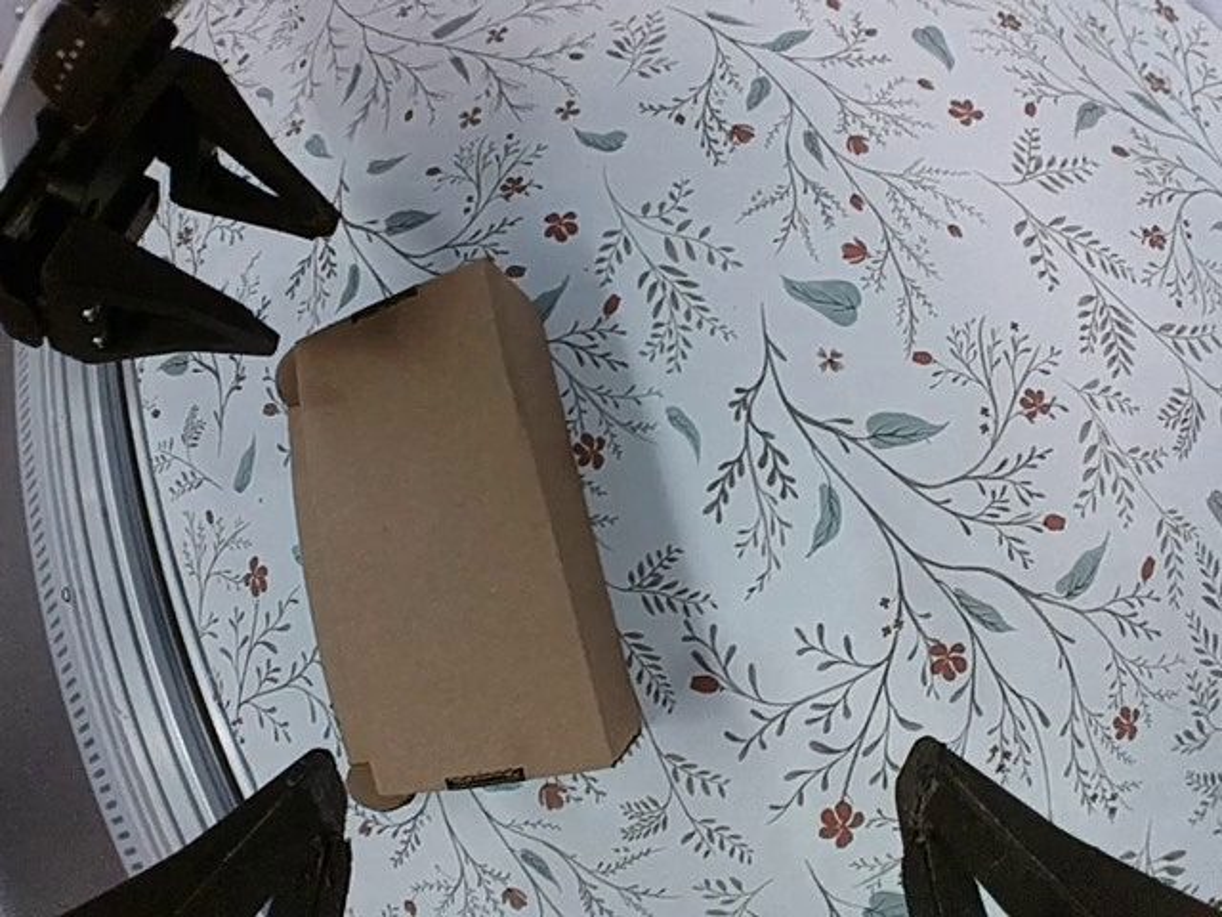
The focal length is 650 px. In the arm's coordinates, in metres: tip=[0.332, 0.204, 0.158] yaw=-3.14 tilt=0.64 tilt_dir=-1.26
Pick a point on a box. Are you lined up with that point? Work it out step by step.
Box: at (464, 621)
Going straight down, the gripper lands at: (708, 660)
Gap right in the picture: about -0.075 m
Gap up in the picture: about 0.019 m
Picture right, in the arm's axes = (cos(yaw), sin(yaw)) = (cos(-3.14), sin(-3.14)) = (-1.000, -0.002)
Picture up, in the arm's axes = (-sin(yaw), cos(yaw)) = (0.002, -1.000)
Move = gap right * picture right + gap up * picture up = -0.075 * (-1.000, -0.002) + 0.019 * (0.002, -1.000) = (0.075, -0.019) m
Goal = tip + move = (0.332, 0.204) + (0.075, -0.019) = (0.407, 0.185) m
Length of the move = sqrt(0.075^2 + (-0.019)^2) = 0.077 m
Lined up (within 0.02 m)? 0.077 >= 0.02, so no
